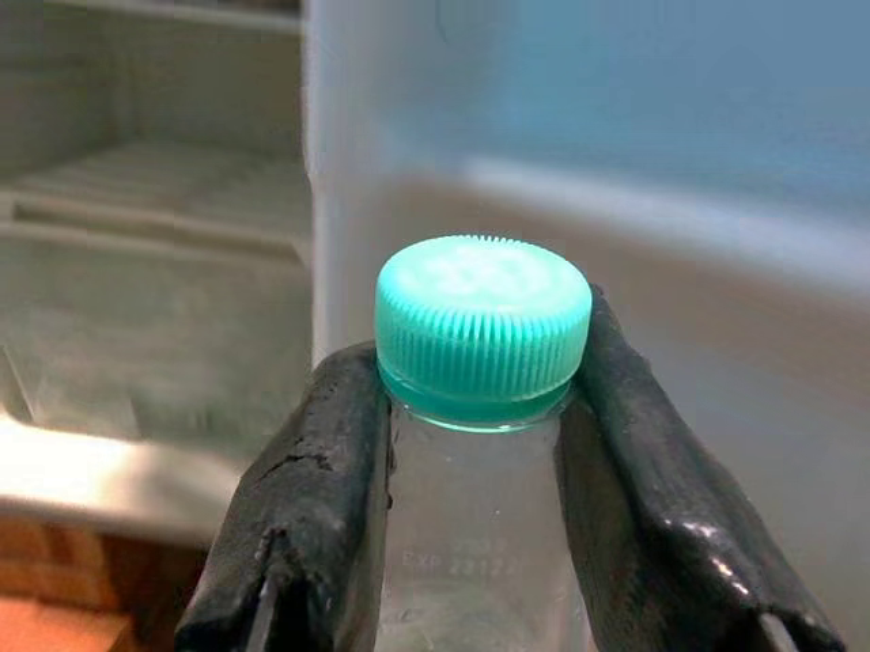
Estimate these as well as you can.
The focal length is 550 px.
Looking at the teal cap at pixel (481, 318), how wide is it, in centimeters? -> About 2.9 cm.
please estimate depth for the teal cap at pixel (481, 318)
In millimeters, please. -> About 69 mm.
